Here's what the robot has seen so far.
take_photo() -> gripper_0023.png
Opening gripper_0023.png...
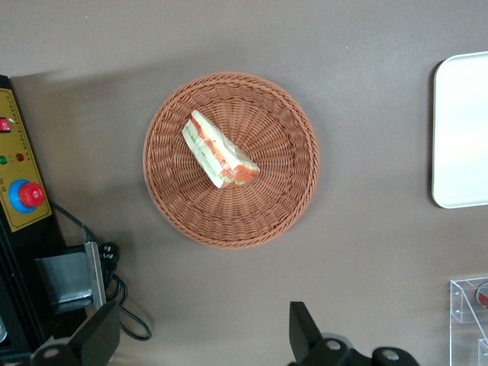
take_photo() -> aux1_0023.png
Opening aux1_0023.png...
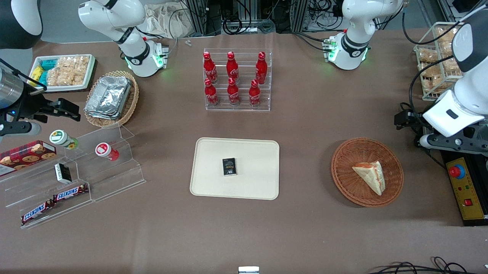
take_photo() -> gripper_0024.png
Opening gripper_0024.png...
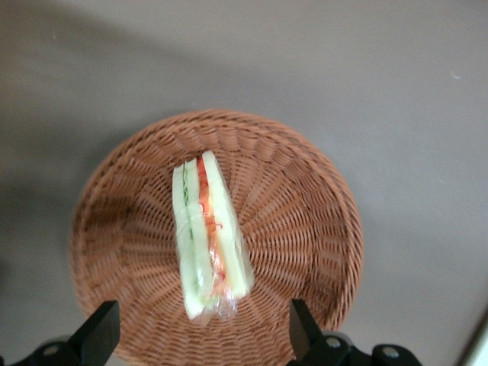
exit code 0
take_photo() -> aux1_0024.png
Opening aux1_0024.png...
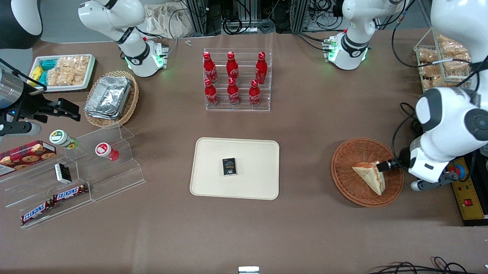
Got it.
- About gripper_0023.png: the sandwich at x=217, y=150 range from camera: 43.7 centimetres
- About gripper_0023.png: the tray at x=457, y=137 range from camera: 52.2 centimetres
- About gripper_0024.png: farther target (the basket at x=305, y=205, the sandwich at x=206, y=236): The basket
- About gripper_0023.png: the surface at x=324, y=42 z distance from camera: 49.7 centimetres
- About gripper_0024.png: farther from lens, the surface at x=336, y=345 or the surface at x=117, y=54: The surface at x=117, y=54
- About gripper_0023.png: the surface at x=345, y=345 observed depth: 10.0 centimetres
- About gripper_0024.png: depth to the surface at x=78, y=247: 28.7 centimetres
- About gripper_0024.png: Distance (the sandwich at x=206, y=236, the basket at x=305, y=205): 13.5 centimetres
